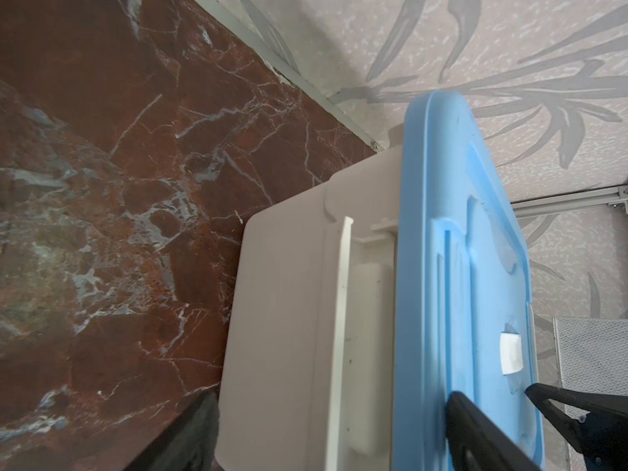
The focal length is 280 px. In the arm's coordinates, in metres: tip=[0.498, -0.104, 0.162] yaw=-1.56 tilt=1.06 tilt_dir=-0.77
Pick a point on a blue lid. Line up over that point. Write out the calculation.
Blue lid: pixel (464, 292)
Where the gripper would land: (152, 362)
Gap right in the image ≈ 0.061 m
Gap up in the image ≈ 0.038 m
Image right, in the arm's axes = (cos(yaw), sin(yaw)) = (cos(-1.56), sin(-1.56)) = (0.011, -1.000)
Image up, in the arm's axes = (-sin(yaw), cos(yaw)) = (1.000, 0.011)
Move = gap right * image right + gap up * image up = 0.061 * (0.011, -1.000) + 0.038 * (1.000, 0.011) = (0.039, -0.061) m
Target = tip + move = (0.498, -0.104) + (0.039, -0.061) = (0.537, -0.165) m
Length of the move = sqrt(0.039^2 + (-0.061)^2) = 0.072 m
Lined up to begin with (within 0.02 m)? 0.072 >= 0.02, so no
